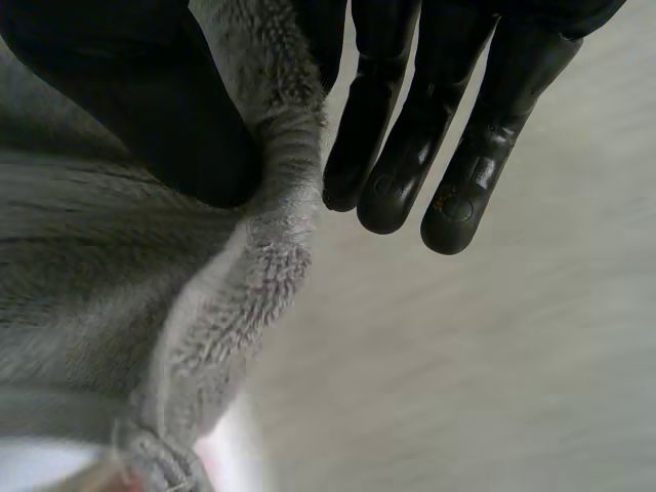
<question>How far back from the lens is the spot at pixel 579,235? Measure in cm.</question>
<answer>51.3 centimeters</answer>
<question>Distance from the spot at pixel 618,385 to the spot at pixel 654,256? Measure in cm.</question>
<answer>17.2 centimeters</answer>
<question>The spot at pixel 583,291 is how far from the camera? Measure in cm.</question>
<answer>51.8 centimeters</answer>
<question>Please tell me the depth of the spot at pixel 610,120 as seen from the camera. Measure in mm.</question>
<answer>493 millimeters</answer>
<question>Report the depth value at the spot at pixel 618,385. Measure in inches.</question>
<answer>20.3 inches</answer>
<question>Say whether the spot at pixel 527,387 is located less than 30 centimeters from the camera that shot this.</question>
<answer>nope</answer>
